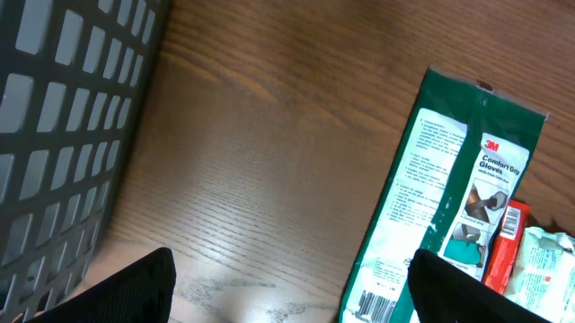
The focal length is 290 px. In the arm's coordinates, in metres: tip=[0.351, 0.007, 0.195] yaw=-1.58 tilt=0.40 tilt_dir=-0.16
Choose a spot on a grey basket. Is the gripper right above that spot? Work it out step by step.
Grey basket: at (78, 44)
Spot straight below the gripper: (276, 181)
Gap right in the picture ≈ -0.107 m
Gap up in the picture ≈ 0.090 m
Picture right, in the arm's axes = (cos(yaw), sin(yaw)) = (cos(-1.58), sin(-1.58)) = (-0.009, -1.000)
Picture up, in the arm's axes = (-sin(yaw), cos(yaw)) = (1.000, -0.009)
Move = gap right * picture right + gap up * picture up = -0.107 * (-0.009, -1.000) + 0.090 * (1.000, -0.009) = (0.091, 0.106) m
Target = tip + move = (0.351, 0.007) + (0.091, 0.106) = (0.442, 0.113) m
Distance to move = sqrt(0.091^2 + 0.106^2) = 0.140 m
Lined up (within 0.02 m)? 0.140 >= 0.02, so no
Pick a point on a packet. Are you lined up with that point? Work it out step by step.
Packet: at (465, 148)
Spot straight below the gripper: (276, 181)
Gap right in the picture ≈ 0.189 m
Gap up in the picture ≈ 0.036 m
Picture right, in the arm's axes = (cos(yaw), sin(yaw)) = (cos(-1.58), sin(-1.58)) = (-0.009, -1.000)
Picture up, in the arm's axes = (-sin(yaw), cos(yaw)) = (1.000, -0.009)
Move = gap right * picture right + gap up * picture up = 0.189 * (-0.009, -1.000) + 0.036 * (1.000, -0.009) = (0.034, -0.189) m
Target = tip + move = (0.351, 0.007) + (0.034, -0.189) = (0.385, -0.182) m
Distance to move = sqrt(0.034^2 + (-0.189)^2) = 0.192 m
Lined up (within 0.02 m)? 0.192 >= 0.02, so no
